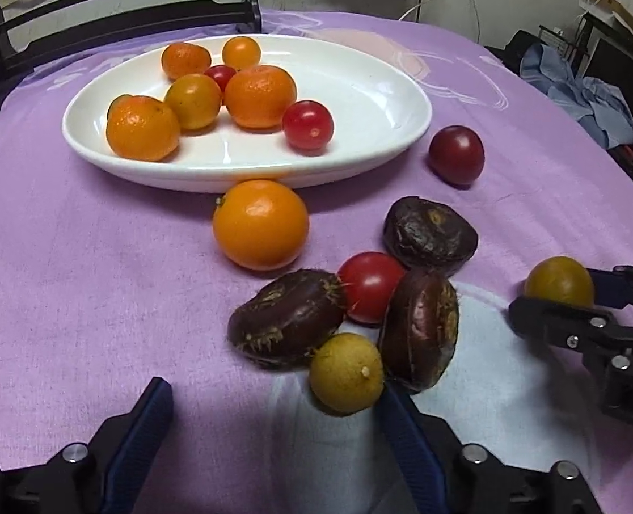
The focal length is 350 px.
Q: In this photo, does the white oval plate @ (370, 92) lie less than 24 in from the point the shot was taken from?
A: yes
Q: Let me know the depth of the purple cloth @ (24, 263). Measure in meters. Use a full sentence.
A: The z-distance from the camera to the purple cloth @ (24, 263) is 0.13 m.
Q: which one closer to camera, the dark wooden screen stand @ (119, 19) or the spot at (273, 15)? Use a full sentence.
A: Between the dark wooden screen stand @ (119, 19) and the spot at (273, 15), the lens is nearest to the dark wooden screen stand @ (119, 19).
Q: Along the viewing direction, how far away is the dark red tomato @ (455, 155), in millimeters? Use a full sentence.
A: From the lens, the dark red tomato @ (455, 155) is about 201 mm away.
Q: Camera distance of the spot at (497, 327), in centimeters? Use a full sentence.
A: The camera is separated from the spot at (497, 327) by 15 cm.
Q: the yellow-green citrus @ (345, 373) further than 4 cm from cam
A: yes
